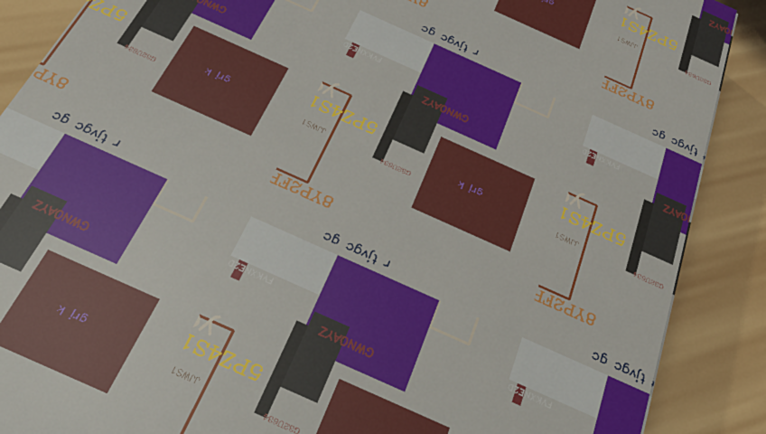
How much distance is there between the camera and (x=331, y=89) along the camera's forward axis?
0.21 m

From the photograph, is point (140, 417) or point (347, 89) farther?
point (347, 89)

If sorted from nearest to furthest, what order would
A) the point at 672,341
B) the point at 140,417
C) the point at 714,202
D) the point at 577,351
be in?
the point at 140,417 → the point at 577,351 → the point at 672,341 → the point at 714,202

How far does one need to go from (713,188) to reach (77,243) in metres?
0.17

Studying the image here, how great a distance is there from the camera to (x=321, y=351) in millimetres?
180

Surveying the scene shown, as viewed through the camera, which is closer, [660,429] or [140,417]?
[140,417]

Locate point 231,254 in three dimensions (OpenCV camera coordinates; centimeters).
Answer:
(-3.3, 0.8, 18.5)

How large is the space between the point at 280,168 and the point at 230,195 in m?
0.01

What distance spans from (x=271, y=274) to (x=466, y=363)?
0.05 meters

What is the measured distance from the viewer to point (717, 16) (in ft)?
0.81

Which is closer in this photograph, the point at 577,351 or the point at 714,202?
the point at 577,351

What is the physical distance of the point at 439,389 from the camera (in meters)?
0.18

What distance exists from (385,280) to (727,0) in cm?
16.8

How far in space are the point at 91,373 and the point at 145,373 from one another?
0.01 m

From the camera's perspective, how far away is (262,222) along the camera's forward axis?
19.0 centimetres

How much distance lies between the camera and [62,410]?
164 millimetres

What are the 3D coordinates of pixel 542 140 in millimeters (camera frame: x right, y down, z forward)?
(40, -19, 215)

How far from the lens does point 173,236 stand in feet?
0.60

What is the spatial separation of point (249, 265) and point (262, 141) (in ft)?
0.10

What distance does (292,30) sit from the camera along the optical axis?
214 millimetres

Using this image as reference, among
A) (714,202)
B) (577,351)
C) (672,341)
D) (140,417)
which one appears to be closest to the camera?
(140,417)

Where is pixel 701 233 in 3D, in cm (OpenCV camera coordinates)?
(8.9, 0.5, 23.9)

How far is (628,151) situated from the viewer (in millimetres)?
219
